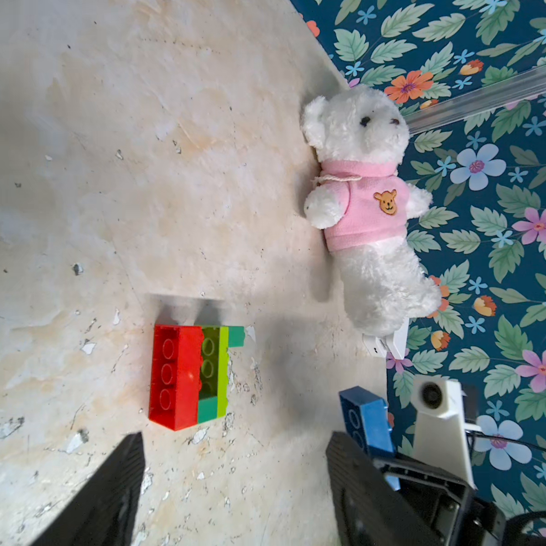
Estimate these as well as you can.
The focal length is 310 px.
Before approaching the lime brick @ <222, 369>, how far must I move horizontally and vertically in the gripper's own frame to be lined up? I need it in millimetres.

Go 15 millimetres to the left and 80 millimetres down.

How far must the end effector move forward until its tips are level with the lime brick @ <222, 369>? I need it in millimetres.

The lime brick @ <222, 369> is 118 millimetres ahead.

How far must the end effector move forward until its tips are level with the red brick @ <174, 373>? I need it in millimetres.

The red brick @ <174, 373> is 95 millimetres ahead.

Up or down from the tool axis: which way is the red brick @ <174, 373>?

In the end effector's frame, the vertical direction toward the red brick @ <174, 373> is down.

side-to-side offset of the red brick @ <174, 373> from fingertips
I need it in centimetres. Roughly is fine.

Around 5 centimetres to the left.

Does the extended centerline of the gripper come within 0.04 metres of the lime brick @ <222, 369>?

No.

